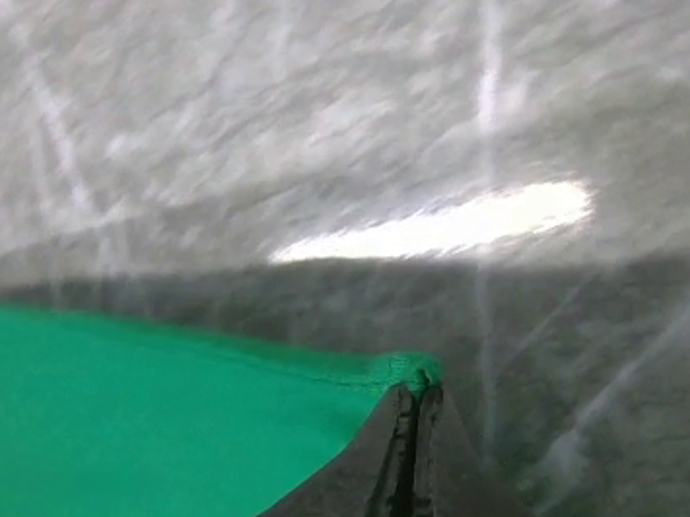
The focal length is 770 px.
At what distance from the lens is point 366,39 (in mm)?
259

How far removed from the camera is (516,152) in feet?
0.779

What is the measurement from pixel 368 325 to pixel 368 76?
0.085m

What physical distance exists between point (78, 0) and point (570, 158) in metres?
0.205

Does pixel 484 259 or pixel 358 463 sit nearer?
pixel 358 463

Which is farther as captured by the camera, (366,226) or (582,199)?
(366,226)

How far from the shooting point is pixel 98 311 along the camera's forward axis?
337mm

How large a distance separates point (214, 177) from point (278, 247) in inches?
1.46

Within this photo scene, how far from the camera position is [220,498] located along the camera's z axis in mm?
296

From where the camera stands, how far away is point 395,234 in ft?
0.861

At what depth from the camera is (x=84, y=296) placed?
0.340m

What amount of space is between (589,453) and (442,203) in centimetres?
9.5

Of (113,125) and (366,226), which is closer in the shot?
(366,226)

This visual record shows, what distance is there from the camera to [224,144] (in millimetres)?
293

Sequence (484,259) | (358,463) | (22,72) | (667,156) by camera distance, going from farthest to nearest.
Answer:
1. (22,72)
2. (484,259)
3. (667,156)
4. (358,463)

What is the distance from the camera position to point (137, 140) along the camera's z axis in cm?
31.4

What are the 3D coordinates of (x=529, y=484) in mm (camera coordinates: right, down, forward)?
(62, 77, 249)

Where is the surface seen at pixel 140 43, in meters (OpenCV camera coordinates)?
(-0.076, -0.081, 0.307)

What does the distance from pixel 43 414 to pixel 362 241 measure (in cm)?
16.5

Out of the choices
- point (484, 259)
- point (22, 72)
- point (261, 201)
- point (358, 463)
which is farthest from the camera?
point (22, 72)

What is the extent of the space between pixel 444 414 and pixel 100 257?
9.50 inches

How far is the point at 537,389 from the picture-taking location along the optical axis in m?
0.243

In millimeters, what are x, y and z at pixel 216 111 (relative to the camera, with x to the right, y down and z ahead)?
(-46, -53, 293)
